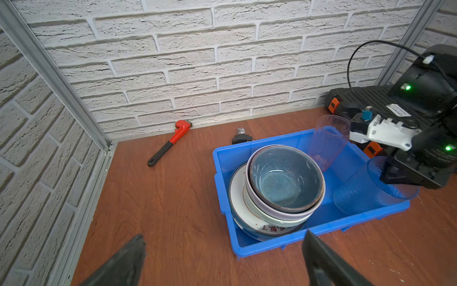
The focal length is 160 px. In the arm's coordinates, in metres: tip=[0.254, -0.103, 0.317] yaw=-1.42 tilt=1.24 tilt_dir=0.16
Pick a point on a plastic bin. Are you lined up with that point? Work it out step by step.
Plastic bin: pixel (321, 229)
Spot straight below the gripper: below the image
Gap right in the image: about 0.171 m
Gap up in the image: about 0.076 m
Image right, in the arm's axes = (cos(yaw), sin(yaw)) = (cos(-1.42), sin(-1.42)) = (0.150, -0.989)
Image up, in the arm's axes = (-sin(yaw), cos(yaw)) = (0.989, 0.150)
Move = gap right * image right + gap up * image up = 0.171 * (0.150, -0.989) + 0.076 * (0.989, 0.150) = (0.101, -0.158) m
Goal = tip + move = (0.254, -0.103) + (0.101, -0.158) = (0.355, -0.261) m
Distance to move = sqrt(0.101^2 + (-0.158)^2) = 0.188 m
Lined up (within 0.02 m)? 0.188 >= 0.02, so no
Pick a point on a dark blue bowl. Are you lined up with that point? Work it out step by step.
Dark blue bowl: pixel (284, 178)
Spot straight below the gripper: below the image
Gap right in the image: about 0.137 m
Gap up in the image: about 0.189 m
Image right, in the arm's axes = (cos(yaw), sin(yaw)) = (cos(-1.42), sin(-1.42)) = (0.150, -0.989)
Image up, in the arm's axes = (-sin(yaw), cos(yaw)) = (0.989, 0.150)
Move = gap right * image right + gap up * image up = 0.137 * (0.150, -0.989) + 0.189 * (0.989, 0.150) = (0.207, -0.107) m
Goal = tip + move = (0.254, -0.103) + (0.207, -0.107) = (0.461, -0.210) m
Distance to move = sqrt(0.207^2 + (-0.107)^2) = 0.233 m
Lined up (within 0.02 m)? 0.233 >= 0.02, so no
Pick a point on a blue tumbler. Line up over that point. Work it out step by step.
Blue tumbler: pixel (366, 193)
Spot straight below the gripper: below the image
Gap right in the image: about 0.286 m
Gap up in the image: about 0.137 m
Image right, in the arm's axes = (cos(yaw), sin(yaw)) = (cos(-1.42), sin(-1.42)) = (0.150, -0.989)
Image up, in the arm's axes = (-sin(yaw), cos(yaw)) = (0.989, 0.150)
Move = gap right * image right + gap up * image up = 0.286 * (0.150, -0.989) + 0.137 * (0.989, 0.150) = (0.178, -0.262) m
Goal = tip + move = (0.254, -0.103) + (0.178, -0.262) = (0.432, -0.365) m
Distance to move = sqrt(0.178^2 + (-0.262)^2) = 0.317 m
Already lined up (within 0.02 m)? 0.317 >= 0.02, so no
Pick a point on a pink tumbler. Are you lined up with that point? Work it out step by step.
Pink tumbler: pixel (326, 141)
Spot straight below the gripper: below the image
Gap right in the image: about 0.252 m
Gap up in the image: about 0.260 m
Image right, in the arm's axes = (cos(yaw), sin(yaw)) = (cos(-1.42), sin(-1.42)) = (0.150, -0.989)
Image up, in the arm's axes = (-sin(yaw), cos(yaw)) = (0.989, 0.150)
Move = gap right * image right + gap up * image up = 0.252 * (0.150, -0.989) + 0.260 * (0.989, 0.150) = (0.295, -0.210) m
Goal = tip + move = (0.254, -0.103) + (0.295, -0.210) = (0.549, -0.313) m
Distance to move = sqrt(0.295^2 + (-0.210)^2) = 0.362 m
Lined up (within 0.02 m)? 0.362 >= 0.02, so no
